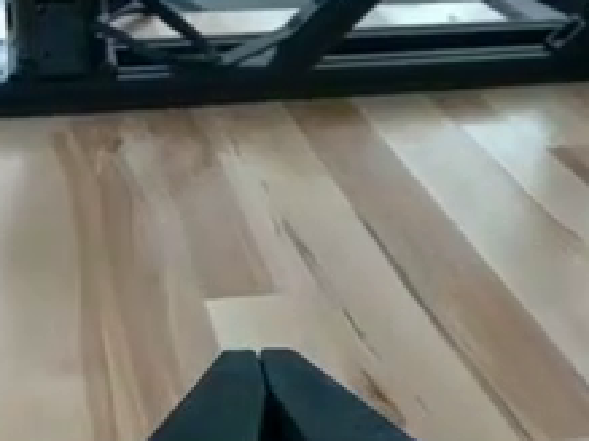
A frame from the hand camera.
> Estimate the camera's range to the spot at (1, 259). No need to be exact. Write numbers in words.
Three hundred eighty millimetres.
> Estimate the camera's range to the spot at (469, 165). No need to be exact. Write numbers in words.
Four hundred ninety-two millimetres.
> Estimate the camera's range to the spot at (130, 146). No need to be exact. Write numbers in words.
Four hundred eighty-six millimetres.
> Estimate the camera's range to the spot at (324, 192). No need to be exact. Write numbers in words.
Four hundred fifty-four millimetres.
> Estimate the camera's range to the spot at (326, 106). No need to be exact. Write numbers in words.
Five hundred fifty-one millimetres.
> Estimate the camera's range to the spot at (455, 385). No need to be exact. Write numbers in words.
Three hundred thirty-one millimetres.
> Along the viewing direction, how far away is the spot at (544, 237)? No need to be exact. Write numbers in words.
Four hundred thirty millimetres.
